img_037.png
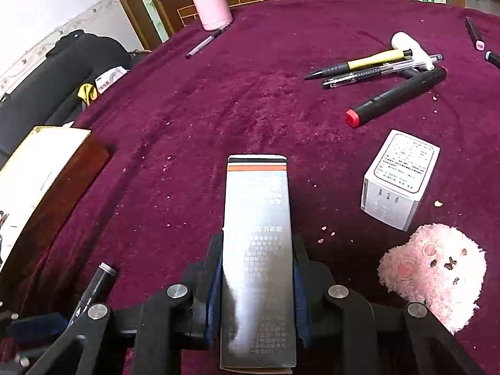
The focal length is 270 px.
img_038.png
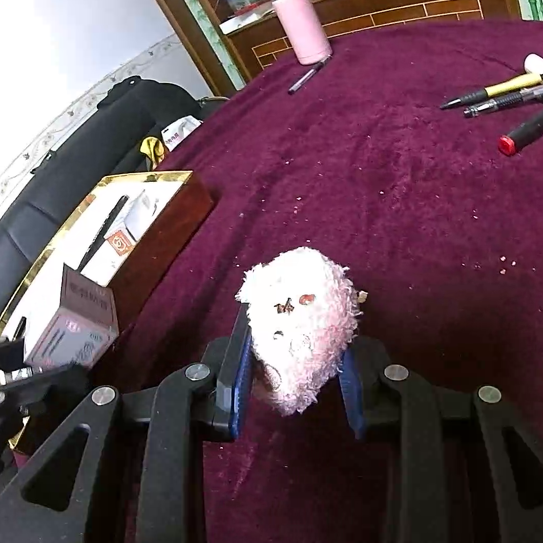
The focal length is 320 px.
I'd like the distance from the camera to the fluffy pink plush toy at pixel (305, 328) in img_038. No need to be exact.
The camera is 4 inches from the fluffy pink plush toy at pixel (305, 328) in img_038.
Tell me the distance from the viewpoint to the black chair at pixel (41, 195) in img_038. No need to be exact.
That's 36 inches.
